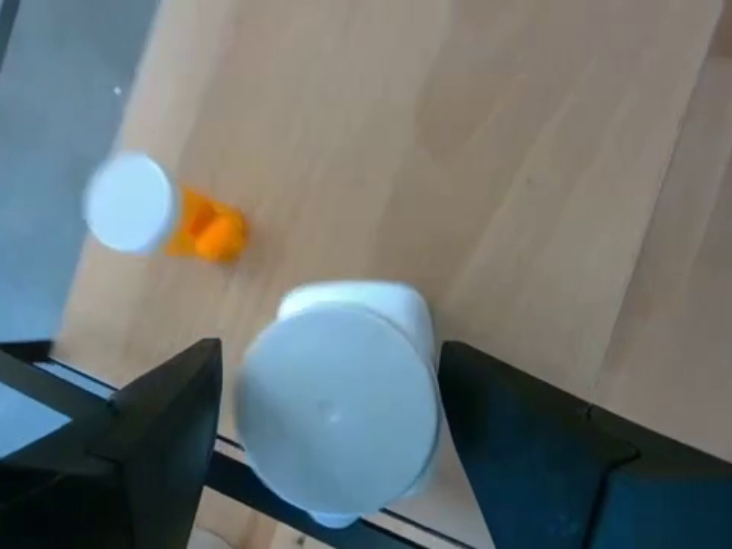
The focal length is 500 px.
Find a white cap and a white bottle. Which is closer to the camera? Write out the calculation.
White cap: at (153, 211), depth ≈ 13.1 cm
White bottle: at (339, 403), depth ≈ 8.9 cm
Depths: 8.9 < 13.1
Closer to the camera: white bottle
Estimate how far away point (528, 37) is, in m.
0.16
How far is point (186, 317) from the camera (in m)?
0.19
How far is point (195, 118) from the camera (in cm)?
19.6
